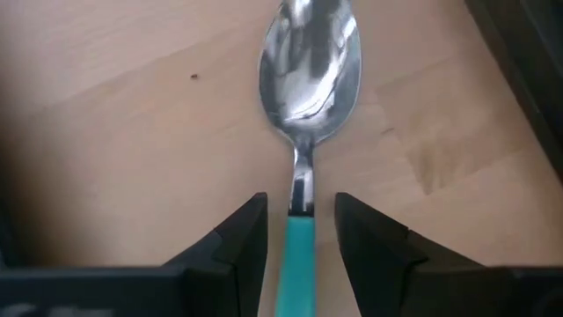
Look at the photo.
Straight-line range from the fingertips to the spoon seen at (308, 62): 0.054 m.
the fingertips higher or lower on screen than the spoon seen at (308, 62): Lower.
